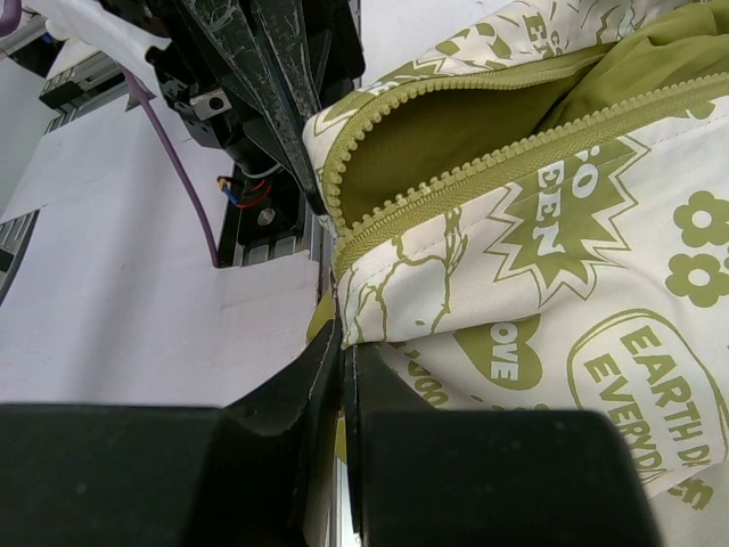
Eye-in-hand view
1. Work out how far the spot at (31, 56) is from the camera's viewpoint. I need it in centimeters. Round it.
approx. 101 cm
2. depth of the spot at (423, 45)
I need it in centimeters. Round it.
approx. 46 cm
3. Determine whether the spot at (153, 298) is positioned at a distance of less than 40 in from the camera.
yes
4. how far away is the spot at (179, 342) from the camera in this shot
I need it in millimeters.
approx. 411 mm
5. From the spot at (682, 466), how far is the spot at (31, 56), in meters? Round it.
approx. 1.35 m
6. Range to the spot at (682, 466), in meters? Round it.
approx. 0.15 m
